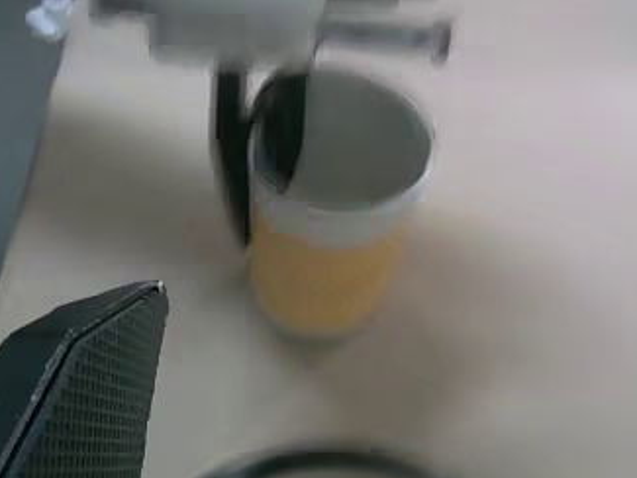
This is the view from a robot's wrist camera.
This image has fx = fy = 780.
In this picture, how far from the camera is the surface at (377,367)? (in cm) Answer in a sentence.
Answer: From where the picture was taken, the surface at (377,367) is about 30.5cm away.
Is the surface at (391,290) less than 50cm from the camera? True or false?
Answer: True
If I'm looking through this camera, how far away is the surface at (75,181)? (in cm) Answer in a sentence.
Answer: Along the camera's viewing axis, the surface at (75,181) is 35.0cm out.
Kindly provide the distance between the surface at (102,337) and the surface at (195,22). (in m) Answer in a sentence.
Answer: The surface at (195,22) lies at a distance from the surface at (102,337) of about 0.123m.
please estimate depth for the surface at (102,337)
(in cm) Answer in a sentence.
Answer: The camera sees the surface at (102,337) at a depth of 8.2cm.
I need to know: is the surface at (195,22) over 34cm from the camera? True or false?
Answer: False
